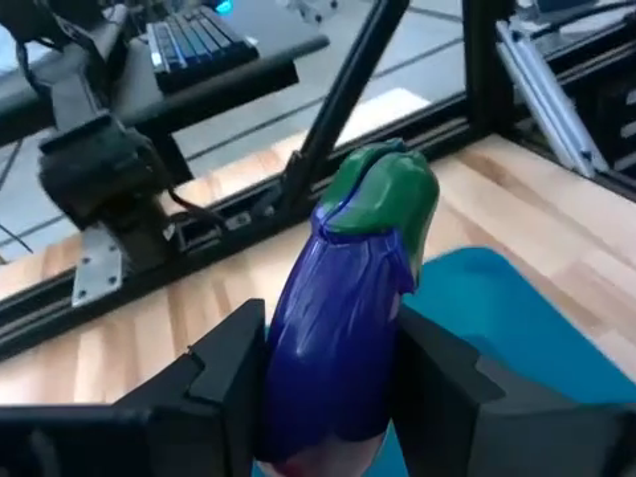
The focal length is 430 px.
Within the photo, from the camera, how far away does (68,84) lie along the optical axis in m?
0.411

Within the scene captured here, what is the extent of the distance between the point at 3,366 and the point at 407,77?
2.599m

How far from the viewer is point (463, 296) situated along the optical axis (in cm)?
27.4

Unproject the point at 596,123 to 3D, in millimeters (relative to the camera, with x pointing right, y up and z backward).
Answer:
(294, 122, -481)

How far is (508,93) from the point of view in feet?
1.436

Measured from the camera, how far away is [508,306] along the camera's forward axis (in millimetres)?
252

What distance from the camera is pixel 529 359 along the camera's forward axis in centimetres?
24.9

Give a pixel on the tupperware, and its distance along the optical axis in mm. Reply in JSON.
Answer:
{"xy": [514, 318], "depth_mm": 250}

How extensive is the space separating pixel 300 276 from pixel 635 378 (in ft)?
0.812

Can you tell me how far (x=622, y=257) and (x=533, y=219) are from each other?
65 mm

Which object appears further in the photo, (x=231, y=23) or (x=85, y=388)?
(x=231, y=23)

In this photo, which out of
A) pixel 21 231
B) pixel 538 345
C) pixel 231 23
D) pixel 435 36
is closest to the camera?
pixel 538 345

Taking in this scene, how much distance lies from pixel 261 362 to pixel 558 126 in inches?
15.15

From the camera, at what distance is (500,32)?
39.3cm

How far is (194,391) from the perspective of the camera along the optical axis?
60 millimetres

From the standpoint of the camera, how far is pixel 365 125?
1.764 feet

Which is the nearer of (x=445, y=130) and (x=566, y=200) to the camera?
(x=566, y=200)

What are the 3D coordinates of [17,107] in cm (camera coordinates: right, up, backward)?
(-43.7, 19.1, -58.5)

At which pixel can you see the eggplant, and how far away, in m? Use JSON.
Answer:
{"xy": [349, 305], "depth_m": 0.085}
